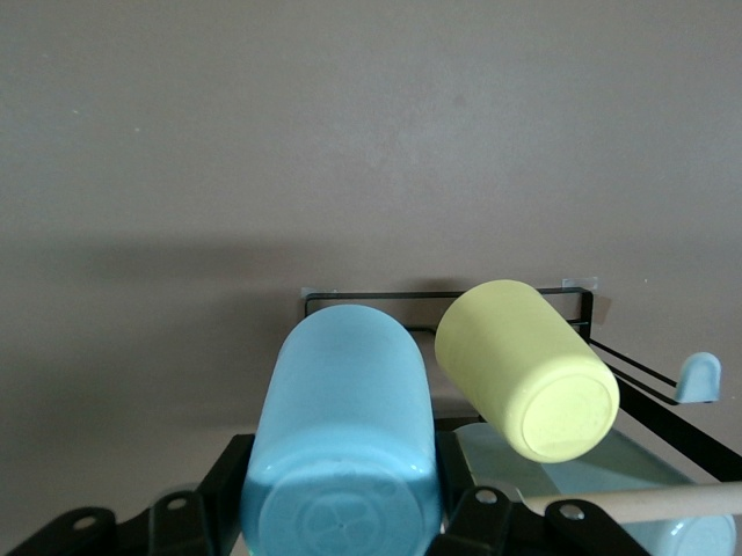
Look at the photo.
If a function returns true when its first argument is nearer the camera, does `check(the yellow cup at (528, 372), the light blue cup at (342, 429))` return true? no
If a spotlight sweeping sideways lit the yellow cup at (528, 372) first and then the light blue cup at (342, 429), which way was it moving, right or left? left
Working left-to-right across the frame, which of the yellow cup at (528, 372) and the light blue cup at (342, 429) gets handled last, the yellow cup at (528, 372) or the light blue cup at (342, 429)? the yellow cup
